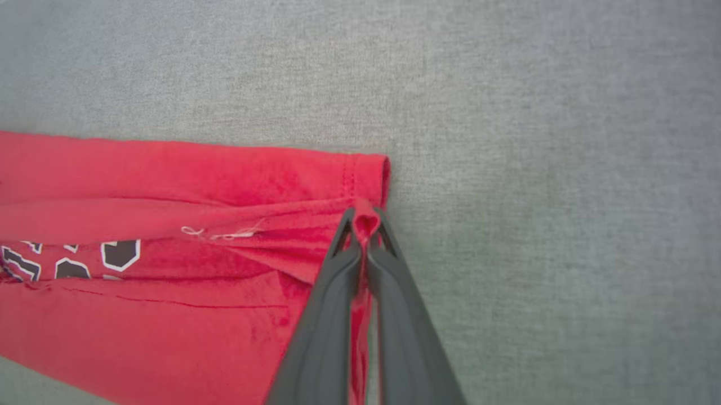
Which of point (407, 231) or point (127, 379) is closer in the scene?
point (407, 231)

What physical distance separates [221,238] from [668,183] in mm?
205

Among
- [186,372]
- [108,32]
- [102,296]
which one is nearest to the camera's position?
[186,372]

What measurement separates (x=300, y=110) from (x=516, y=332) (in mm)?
147

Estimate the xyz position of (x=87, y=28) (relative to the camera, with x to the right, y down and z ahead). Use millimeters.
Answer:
(-246, -154, 234)

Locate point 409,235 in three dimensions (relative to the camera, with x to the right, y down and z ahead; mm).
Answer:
(23, 17, 127)

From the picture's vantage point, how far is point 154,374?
14.4 cm

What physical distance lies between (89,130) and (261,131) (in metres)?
0.150

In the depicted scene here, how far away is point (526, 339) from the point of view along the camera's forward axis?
0.365 ft

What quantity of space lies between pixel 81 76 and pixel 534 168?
0.333 metres

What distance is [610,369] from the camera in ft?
0.339

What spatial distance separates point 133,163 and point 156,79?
6.4cm

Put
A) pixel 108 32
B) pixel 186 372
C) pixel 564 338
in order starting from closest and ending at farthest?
1. pixel 564 338
2. pixel 186 372
3. pixel 108 32

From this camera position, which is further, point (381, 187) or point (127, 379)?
point (127, 379)

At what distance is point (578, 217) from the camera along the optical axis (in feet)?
0.369

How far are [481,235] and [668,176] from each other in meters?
0.079

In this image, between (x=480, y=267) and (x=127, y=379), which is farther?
(x=127, y=379)

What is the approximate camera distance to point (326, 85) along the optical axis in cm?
14.9

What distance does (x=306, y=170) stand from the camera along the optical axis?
13.5cm

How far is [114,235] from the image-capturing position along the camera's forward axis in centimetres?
16.1

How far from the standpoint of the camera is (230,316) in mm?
139

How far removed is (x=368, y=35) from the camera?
0.150 meters

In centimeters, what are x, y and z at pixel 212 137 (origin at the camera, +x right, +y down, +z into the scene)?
(-8.7, -3.7, 16.2)
